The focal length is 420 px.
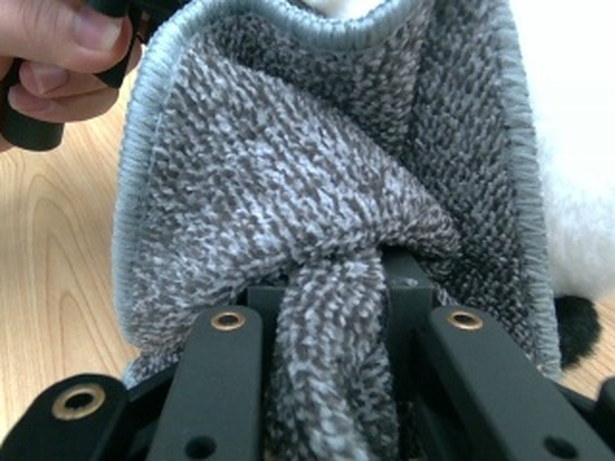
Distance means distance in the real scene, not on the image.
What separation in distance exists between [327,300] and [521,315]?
5.0 centimetres

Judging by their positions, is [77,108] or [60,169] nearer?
[77,108]

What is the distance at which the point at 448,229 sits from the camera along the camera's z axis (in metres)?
0.094

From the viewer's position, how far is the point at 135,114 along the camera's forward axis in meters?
0.074

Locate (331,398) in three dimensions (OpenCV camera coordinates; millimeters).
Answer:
(4, 26, 64)

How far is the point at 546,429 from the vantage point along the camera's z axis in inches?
2.03

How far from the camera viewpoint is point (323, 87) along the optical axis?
0.085m

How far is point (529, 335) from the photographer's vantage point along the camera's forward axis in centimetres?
9.7

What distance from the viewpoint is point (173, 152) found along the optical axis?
0.077 m

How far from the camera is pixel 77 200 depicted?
0.850 feet

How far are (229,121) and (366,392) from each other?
2.18 inches

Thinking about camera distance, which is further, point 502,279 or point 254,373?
point 502,279

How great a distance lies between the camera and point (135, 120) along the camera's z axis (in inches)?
2.94

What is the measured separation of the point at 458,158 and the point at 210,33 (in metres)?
0.057

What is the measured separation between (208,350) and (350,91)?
5.6cm

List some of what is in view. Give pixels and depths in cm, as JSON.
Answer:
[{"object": "bunched grey cloth", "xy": [314, 193], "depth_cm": 8.1}]

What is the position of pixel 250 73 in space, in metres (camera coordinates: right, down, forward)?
(-0.011, -0.030, 0.078)
